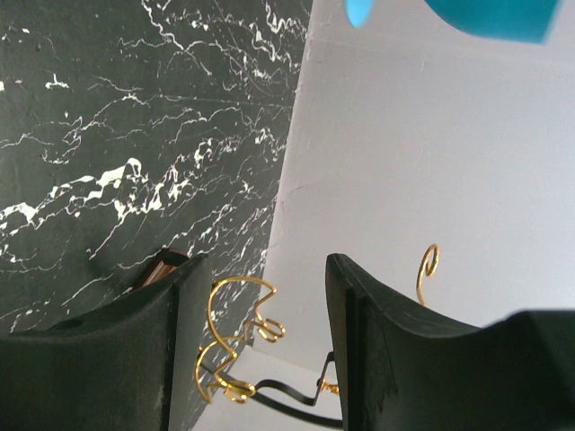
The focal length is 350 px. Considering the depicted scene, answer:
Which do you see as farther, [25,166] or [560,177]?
[560,177]

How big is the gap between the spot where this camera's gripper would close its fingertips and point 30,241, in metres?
0.176

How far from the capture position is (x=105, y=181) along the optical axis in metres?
0.276

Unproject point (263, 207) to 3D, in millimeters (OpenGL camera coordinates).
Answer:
(-50, 22, -724)

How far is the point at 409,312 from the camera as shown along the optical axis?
0.082m

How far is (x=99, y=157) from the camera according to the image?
0.262 meters

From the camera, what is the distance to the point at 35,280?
23.7cm

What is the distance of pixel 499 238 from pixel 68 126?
0.788 metres

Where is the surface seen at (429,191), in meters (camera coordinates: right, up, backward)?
(0.301, 0.058, -0.749)

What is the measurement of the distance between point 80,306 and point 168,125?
0.581 feet

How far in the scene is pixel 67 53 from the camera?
216mm

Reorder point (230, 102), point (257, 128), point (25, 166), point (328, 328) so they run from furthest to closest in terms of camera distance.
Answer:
point (328, 328) → point (257, 128) → point (230, 102) → point (25, 166)

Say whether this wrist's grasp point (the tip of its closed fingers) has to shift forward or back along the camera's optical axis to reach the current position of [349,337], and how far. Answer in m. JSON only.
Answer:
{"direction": "back", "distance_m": 0.038}

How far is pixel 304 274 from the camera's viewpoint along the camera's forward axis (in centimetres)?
87.4

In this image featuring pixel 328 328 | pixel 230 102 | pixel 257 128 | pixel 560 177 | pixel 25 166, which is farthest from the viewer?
pixel 328 328

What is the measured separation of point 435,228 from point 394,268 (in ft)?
0.425

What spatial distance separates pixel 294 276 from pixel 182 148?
569 mm

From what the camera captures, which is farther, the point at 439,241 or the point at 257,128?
the point at 439,241

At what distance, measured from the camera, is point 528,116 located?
66.8 cm

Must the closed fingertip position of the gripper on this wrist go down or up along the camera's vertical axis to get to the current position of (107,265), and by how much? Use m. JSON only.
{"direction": "down", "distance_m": 0.023}

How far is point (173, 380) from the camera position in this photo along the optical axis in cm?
10.0

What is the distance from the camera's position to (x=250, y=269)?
2.453 feet

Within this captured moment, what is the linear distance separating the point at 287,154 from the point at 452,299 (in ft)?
1.641

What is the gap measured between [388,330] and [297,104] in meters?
0.732

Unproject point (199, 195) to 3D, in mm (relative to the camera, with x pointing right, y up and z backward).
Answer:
(-109, 29, -437)

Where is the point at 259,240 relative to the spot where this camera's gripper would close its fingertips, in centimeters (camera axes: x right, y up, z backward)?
(-5.4, -2.9, -60.9)

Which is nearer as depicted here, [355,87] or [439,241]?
[355,87]
